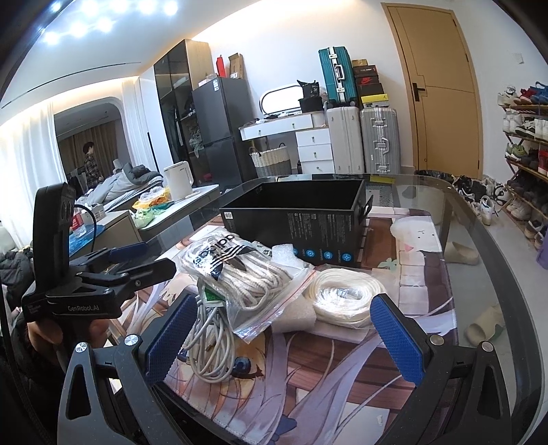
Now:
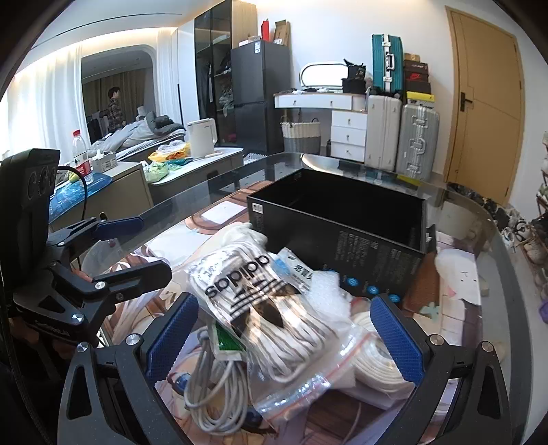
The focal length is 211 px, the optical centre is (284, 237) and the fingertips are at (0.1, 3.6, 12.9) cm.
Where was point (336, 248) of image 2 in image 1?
[289, 228]
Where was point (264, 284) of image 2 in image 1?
[231, 249]
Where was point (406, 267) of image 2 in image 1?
[343, 226]
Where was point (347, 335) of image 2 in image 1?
[299, 276]
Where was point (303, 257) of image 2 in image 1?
[269, 245]
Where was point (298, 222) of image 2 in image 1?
[259, 218]
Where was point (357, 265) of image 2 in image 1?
[308, 237]
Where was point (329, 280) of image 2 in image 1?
[285, 249]
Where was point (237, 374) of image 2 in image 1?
[223, 326]
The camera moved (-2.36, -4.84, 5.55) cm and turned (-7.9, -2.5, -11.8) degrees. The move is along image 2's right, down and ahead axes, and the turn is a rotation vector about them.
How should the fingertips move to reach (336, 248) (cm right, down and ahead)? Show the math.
Match in image 1: (289, 228)
Lens distortion: small
Without the rotation = (289, 228) rotated by (7.9, 2.5, 11.8) degrees = (303, 201)
Disparity in y = 201 - 248 = -47 px
Pixels from centre = 201 - 237 = -36 px
Depth = (focal length * move down - pixels from centre * move ahead) / disparity = (211 * (-4.84) - (-36) * 5.55) / (-47) = (-1021.24 - (-199.8)) / (-47) = -821.44 / (-47) = 17.5 cm
Right of the camera = (x - centre x) * depth / focal length = (336 - 284) * 17.5 / 211 = 4.3 cm
Down from the camera = (y - centre y) * depth / focal length = (248 - 237) * 17.5 / 211 = 0.9 cm
From the fingertips = (right, down, depth) - fingertips = (4.3, 0.9, 17.5) - (0.1, 3.6, 12.9) = (4.2, -2.7, 4.6) cm
Would closing now pinch that exact spot? no
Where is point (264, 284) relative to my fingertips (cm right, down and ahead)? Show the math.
Match in image 1: (231, 249)
Lens distortion: small
Without the rotation = (231, 249) rotated by (7.9, 2.5, 11.8) degrees = (242, 210)
Disparity in y = 210 - 284 = -74 px
Pixels from centre = 210 - 237 = -27 px
Depth = (focal length * move down - pixels from centre * move ahead) / disparity = (211 * (-4.84) - (-27) * 5.55) / (-74) = (-1021.24 - (-149.85)) / (-74) = -871.39 / (-74) = 11.8 cm
Right of the camera = (x - centre x) * depth / focal length = (264 - 284) * 11.8 / 211 = -1.1 cm
Down from the camera = (y - centre y) * depth / focal length = (284 - 237) * 11.8 / 211 = 2.6 cm
From the fingertips = (right, down, depth) - fingertips = (-1.1, 2.6, 11.8) - (0.1, 3.6, 12.9) = (-1.2, -1.0, -1.1) cm
Would closing now pinch that exact spot? maybe
